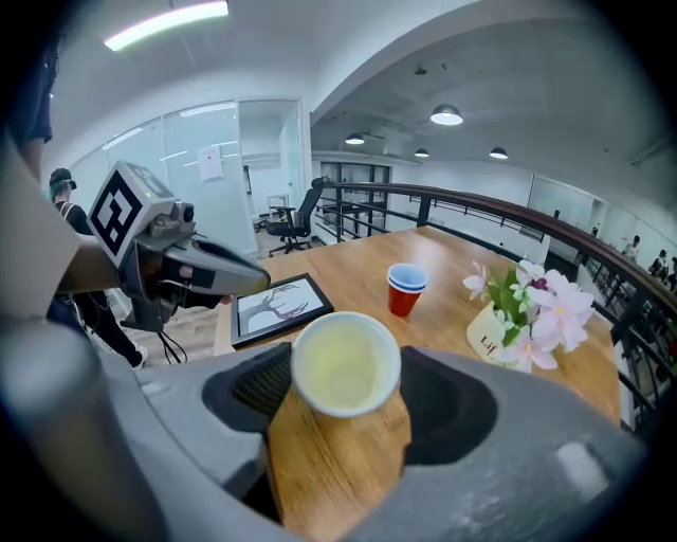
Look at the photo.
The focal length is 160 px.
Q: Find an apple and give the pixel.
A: not in the image
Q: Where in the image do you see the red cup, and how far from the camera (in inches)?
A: [404, 289], 11 inches
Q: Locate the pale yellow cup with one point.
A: [346, 365]
